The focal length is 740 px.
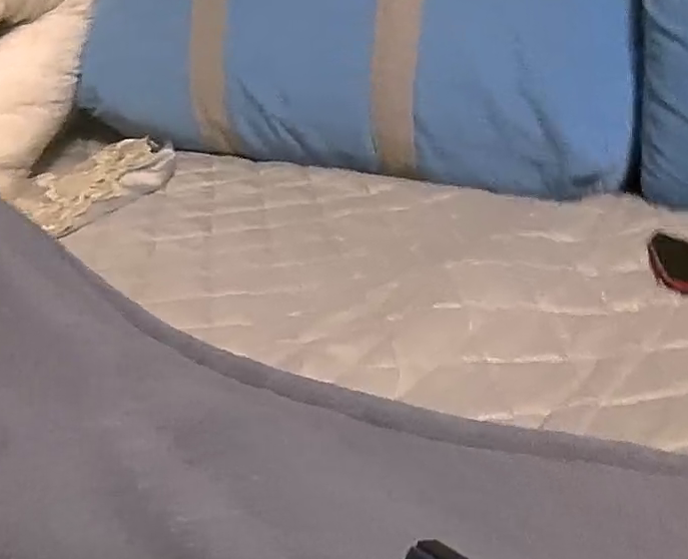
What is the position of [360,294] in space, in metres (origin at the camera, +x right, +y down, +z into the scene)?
(0.009, 0.008, 0.436)

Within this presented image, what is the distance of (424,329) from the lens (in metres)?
0.38

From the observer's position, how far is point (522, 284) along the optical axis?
0.42m

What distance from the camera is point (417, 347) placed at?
366 mm

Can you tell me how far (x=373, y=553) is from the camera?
205 millimetres

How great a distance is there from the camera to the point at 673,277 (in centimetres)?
41.8

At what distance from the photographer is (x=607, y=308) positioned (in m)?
0.41

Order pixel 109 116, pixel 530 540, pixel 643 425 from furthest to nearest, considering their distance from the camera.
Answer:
pixel 109 116 > pixel 643 425 > pixel 530 540

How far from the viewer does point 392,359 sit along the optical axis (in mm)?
358

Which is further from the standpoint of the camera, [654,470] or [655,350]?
[655,350]

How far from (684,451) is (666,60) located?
12.53 inches

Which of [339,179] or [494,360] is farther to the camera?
[339,179]

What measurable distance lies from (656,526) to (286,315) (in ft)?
0.84

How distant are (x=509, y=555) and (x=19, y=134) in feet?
2.22

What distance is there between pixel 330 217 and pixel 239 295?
0.484 ft

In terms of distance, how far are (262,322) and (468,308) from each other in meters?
0.12

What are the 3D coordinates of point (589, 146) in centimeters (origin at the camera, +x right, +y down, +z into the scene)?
(18.7, -10.0, 53.2)

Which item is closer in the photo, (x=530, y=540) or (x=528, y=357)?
(x=530, y=540)

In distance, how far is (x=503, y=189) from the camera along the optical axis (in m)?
0.59

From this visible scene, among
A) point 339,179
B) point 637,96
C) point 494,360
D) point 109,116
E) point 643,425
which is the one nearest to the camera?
point 643,425

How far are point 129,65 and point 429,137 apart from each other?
1.120 feet

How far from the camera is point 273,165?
2.347 feet

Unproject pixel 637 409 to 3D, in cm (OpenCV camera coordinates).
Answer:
(13.7, 5.4, 32.0)
